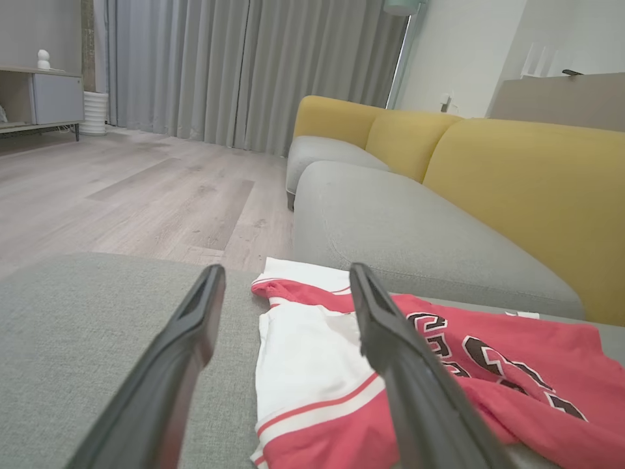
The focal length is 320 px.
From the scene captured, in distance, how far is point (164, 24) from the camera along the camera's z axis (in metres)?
3.055

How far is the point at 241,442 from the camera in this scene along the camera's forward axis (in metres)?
0.189

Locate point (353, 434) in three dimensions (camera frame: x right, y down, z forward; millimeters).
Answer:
(26, 126, 195)

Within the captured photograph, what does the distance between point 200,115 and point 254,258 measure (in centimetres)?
274.1

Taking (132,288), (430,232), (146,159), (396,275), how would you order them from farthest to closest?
(146,159), (430,232), (396,275), (132,288)

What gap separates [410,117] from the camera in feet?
6.537

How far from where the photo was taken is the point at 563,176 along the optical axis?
85.4 cm

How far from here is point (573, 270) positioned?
0.757m

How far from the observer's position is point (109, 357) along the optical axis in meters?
0.227

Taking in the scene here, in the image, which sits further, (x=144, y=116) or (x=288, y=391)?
(x=144, y=116)

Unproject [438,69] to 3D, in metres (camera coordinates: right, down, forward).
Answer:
(0.916, -1.208, 2.433)

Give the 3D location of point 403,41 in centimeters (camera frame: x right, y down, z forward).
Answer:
(90.9, -194.7, 333.2)

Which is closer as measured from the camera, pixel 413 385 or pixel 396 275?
pixel 413 385

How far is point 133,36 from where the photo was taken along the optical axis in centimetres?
306.2

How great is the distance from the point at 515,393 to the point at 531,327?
0.597ft

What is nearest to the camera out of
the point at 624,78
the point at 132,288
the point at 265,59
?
the point at 132,288

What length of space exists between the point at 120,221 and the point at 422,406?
1.453 meters

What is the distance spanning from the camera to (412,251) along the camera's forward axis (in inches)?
25.54

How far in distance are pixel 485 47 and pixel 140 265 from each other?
220.4cm

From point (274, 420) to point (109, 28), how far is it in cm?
408.5

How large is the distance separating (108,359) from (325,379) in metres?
0.167

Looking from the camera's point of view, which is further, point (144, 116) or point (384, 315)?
point (144, 116)

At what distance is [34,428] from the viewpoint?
0.167 m
